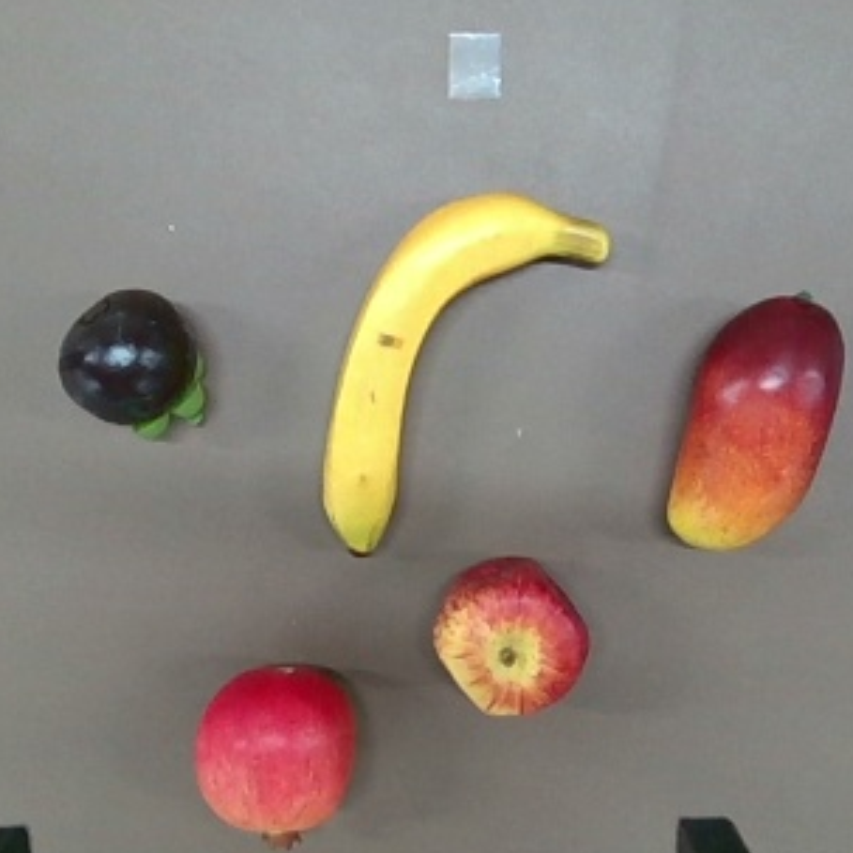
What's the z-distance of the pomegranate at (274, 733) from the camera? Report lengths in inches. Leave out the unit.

19.4

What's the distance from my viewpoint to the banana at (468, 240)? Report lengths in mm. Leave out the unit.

482

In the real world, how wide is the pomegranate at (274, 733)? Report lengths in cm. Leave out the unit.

7.2

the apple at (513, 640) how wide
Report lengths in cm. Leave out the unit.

6.2

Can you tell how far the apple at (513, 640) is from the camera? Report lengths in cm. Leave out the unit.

48.4

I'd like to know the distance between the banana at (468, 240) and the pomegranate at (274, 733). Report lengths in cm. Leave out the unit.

23.7

